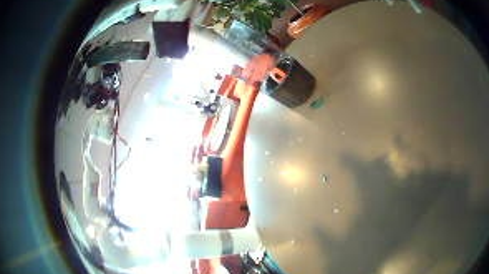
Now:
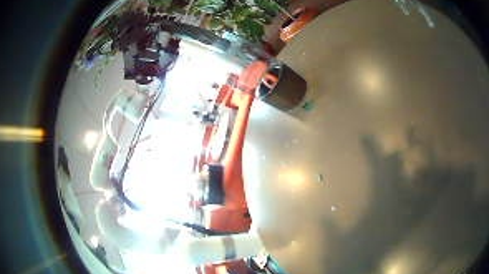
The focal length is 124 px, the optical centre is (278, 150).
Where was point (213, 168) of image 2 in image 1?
[212, 160]
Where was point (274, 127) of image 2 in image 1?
[279, 123]
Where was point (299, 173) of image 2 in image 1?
[302, 173]
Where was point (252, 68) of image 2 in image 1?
[258, 61]
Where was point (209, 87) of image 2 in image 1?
[212, 77]
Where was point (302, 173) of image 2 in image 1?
[305, 173]
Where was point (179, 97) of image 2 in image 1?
[181, 87]
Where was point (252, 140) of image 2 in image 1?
[256, 136]
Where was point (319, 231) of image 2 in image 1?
[319, 232]
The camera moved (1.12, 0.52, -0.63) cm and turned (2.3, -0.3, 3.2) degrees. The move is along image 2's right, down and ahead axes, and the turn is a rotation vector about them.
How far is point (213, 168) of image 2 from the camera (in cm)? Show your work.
Same point in image 1: (212, 160)
Lens distortion: too large to triangulate
Depth ≈ 105.5 cm
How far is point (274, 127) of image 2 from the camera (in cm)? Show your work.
Same point in image 1: (279, 123)
Lens distortion: small
Without the rotation = (279, 123) rotated by (-2.3, 0.3, -3.2) degrees = (278, 128)
Disparity in x = 278 - 274 = 4 px, too small to triangulate
Depth ≈ 38.9 cm
